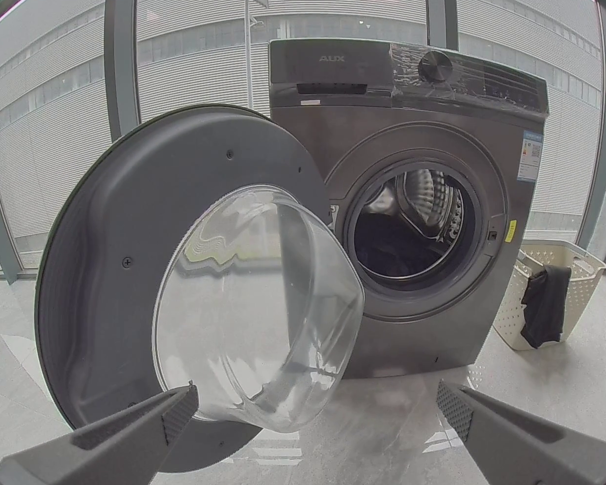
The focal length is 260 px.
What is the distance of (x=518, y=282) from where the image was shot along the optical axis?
0.689 metres

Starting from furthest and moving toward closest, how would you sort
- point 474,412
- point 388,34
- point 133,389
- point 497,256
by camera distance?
1. point 388,34
2. point 497,256
3. point 133,389
4. point 474,412

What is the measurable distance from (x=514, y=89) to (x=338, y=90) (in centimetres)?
36.4

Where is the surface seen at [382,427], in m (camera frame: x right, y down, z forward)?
(0.204, 0.477, 0.545)

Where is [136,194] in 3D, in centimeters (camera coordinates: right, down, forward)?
(-11.4, -3.4, 15.7)

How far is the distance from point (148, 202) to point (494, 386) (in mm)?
949

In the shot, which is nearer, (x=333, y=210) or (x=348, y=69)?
(x=348, y=69)

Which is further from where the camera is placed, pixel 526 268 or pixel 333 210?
pixel 526 268

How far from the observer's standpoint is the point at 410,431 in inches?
20.54

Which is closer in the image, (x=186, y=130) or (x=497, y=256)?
(x=186, y=130)

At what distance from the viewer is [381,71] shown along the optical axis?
15.04 inches

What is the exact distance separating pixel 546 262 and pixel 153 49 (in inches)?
81.17

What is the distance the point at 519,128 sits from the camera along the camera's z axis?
0.403 m

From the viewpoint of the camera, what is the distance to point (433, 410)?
1.873ft

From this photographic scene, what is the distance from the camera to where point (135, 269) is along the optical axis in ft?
0.536

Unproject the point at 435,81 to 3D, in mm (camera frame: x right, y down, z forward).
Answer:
(232, -290, 380)

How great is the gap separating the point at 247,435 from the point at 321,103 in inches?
21.23

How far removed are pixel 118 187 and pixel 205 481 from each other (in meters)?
0.652

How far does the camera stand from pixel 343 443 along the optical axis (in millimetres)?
516

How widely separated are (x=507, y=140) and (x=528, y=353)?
0.786m

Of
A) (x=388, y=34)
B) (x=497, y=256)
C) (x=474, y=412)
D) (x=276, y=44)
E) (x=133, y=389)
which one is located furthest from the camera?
(x=388, y=34)

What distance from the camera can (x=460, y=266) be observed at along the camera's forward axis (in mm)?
542

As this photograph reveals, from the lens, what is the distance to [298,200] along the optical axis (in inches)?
13.63
